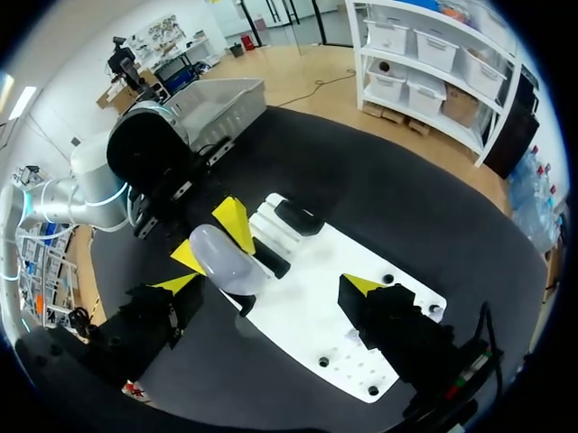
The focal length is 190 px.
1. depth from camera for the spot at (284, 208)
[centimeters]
approx. 23.5 cm
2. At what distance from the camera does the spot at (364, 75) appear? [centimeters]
approx. 109.0 cm
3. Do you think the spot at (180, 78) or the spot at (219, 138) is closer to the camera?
the spot at (219, 138)
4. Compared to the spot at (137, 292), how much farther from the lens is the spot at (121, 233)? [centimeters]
approx. 30.5 cm
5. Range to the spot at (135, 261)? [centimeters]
approx. 31.6 cm
